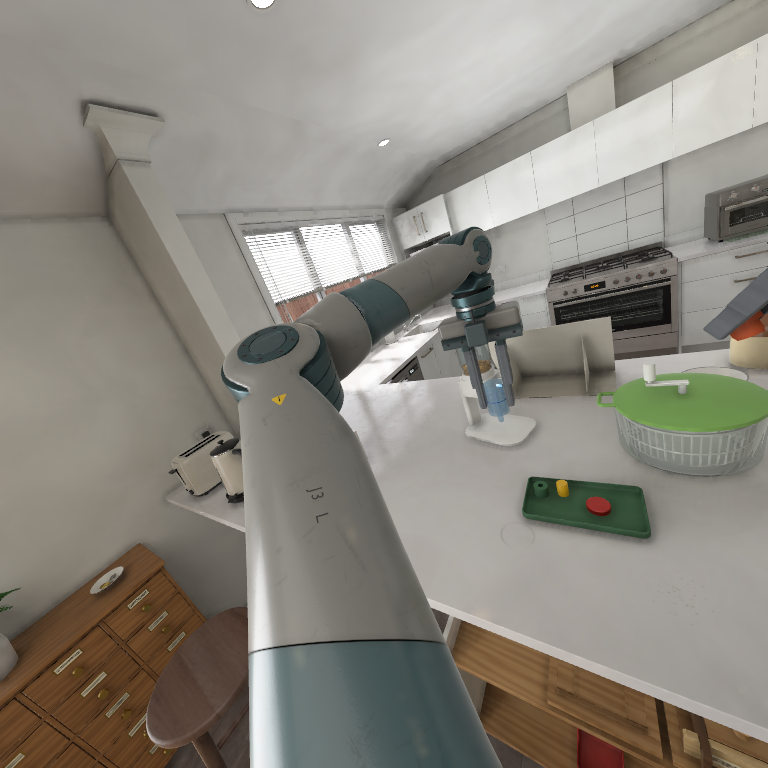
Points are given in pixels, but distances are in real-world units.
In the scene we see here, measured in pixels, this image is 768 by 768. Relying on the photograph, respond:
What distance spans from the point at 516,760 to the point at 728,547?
3.390 feet

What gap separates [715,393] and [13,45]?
196.2cm

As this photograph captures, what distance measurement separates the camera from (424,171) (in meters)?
3.221

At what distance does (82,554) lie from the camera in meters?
1.234

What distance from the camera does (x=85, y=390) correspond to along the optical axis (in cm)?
128.1

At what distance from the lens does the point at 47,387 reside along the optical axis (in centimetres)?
119.4

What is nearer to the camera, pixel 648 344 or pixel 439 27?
pixel 439 27

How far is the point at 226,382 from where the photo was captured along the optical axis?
0.869ft

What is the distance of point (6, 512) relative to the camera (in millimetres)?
1089

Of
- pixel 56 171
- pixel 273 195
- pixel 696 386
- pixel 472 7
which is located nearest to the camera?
pixel 696 386

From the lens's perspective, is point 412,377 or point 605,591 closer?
point 605,591

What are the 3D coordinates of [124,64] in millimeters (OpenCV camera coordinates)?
(-839, -1033, 960)

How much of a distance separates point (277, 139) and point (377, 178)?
1300 millimetres

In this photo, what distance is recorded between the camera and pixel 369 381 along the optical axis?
81.37 inches

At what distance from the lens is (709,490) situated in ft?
2.024

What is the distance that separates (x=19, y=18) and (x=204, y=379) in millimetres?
1288

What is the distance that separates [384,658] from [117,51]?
1608 mm

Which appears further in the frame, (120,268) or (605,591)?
(120,268)

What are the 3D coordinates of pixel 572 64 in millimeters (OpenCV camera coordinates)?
(1317, -2232, 2075)

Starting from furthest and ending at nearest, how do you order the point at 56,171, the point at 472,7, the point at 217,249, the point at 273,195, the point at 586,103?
the point at 586,103, the point at 273,195, the point at 217,249, the point at 472,7, the point at 56,171

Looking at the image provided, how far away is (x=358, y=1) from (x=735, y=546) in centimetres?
184.1

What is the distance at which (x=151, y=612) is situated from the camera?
1.161m

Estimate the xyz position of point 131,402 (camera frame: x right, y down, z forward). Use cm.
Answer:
(-119.3, 8.7, 140.3)
